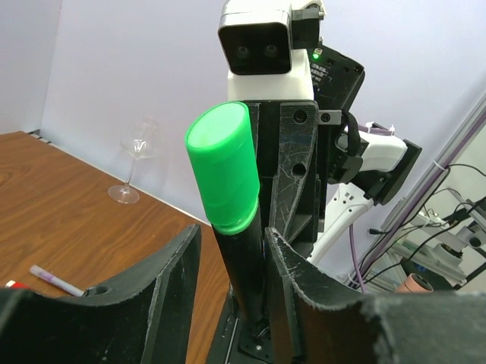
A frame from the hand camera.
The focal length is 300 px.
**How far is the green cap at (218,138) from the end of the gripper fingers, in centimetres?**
7.3

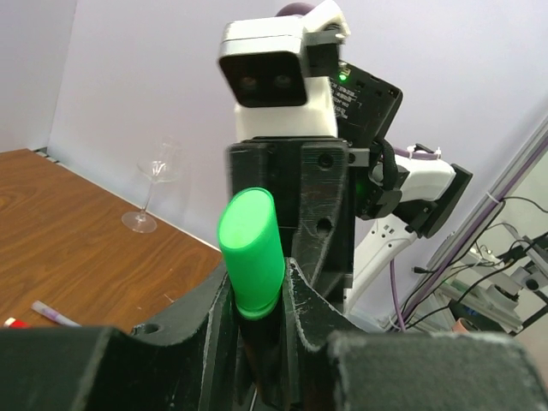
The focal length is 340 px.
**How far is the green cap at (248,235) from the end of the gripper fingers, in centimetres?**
5.4

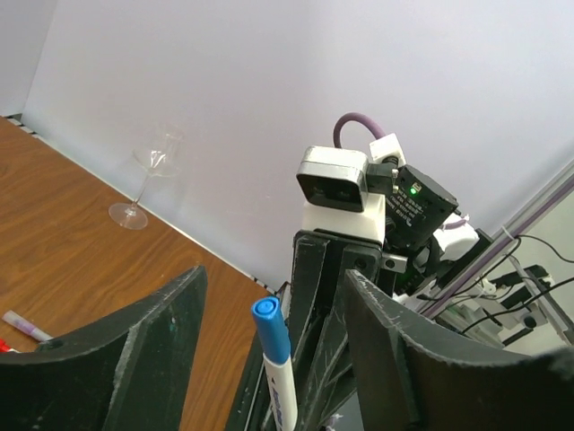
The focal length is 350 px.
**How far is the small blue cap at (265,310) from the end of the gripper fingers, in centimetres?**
1.4

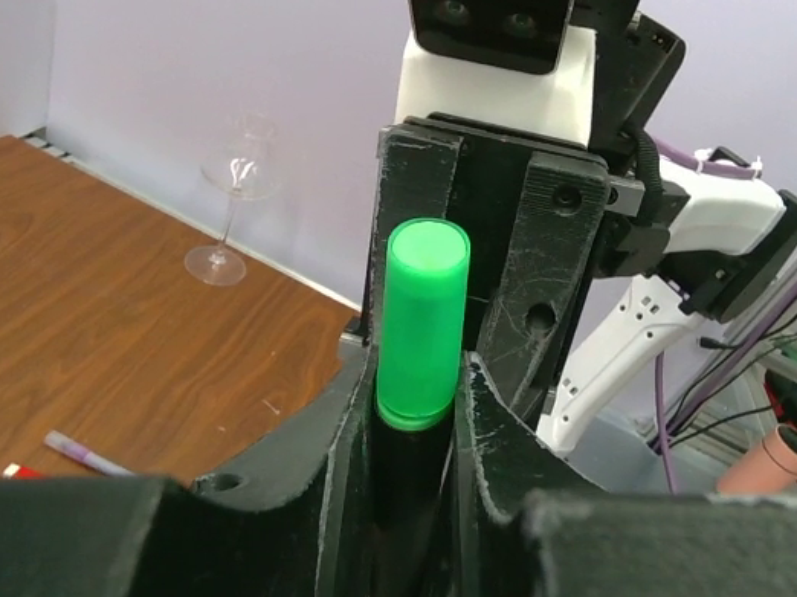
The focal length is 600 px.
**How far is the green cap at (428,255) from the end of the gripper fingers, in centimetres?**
4.9

